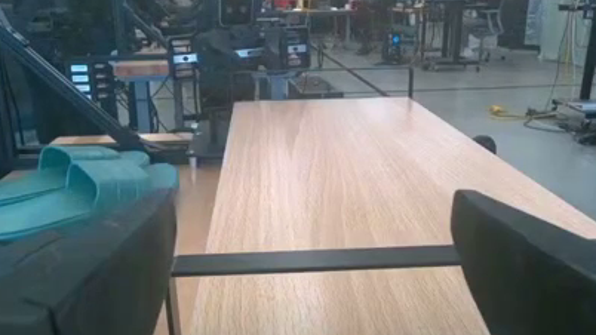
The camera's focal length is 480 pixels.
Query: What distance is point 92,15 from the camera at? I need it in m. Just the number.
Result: 2.06
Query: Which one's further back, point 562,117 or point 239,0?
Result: point 562,117
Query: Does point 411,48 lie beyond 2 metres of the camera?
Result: Yes.
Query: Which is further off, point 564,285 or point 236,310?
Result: point 236,310
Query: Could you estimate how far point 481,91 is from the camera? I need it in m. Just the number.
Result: 4.39
